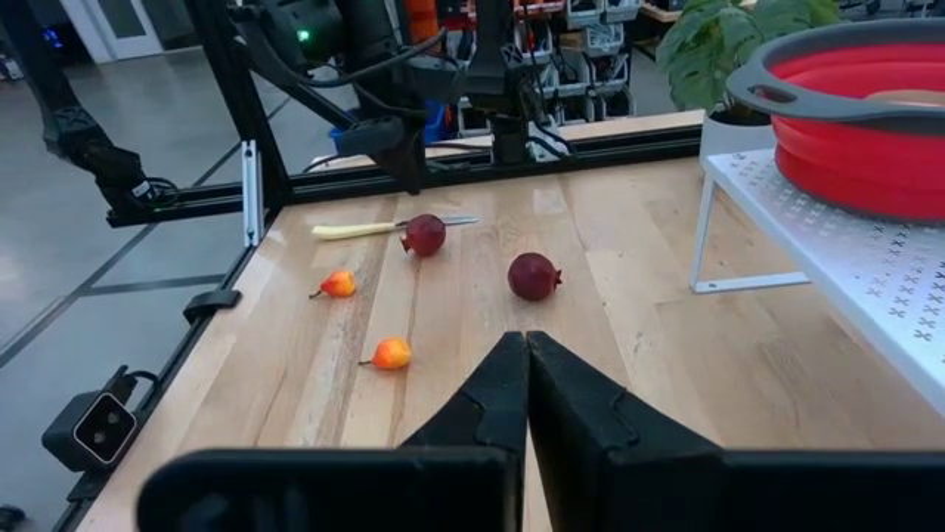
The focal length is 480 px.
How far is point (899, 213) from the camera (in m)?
0.276
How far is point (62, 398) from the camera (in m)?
1.576
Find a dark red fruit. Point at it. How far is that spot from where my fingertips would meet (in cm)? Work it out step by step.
Where the fingertips would meet: at (520, 349), depth ≈ 10.9 cm
Dark red fruit: at (533, 274), depth ≈ 46.2 cm
Forward = object depth − fingertip depth = 46.2 − 10.9 = 35.3 cm
Right of the fingertips ≈ 4.8 cm
Down from the fingertips ≈ -1.3 cm
Distance = √(forward² + right² + down²) = √(35.3² + 4.8² + (-1.3)²) = 35.6 cm
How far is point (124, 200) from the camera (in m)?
0.716
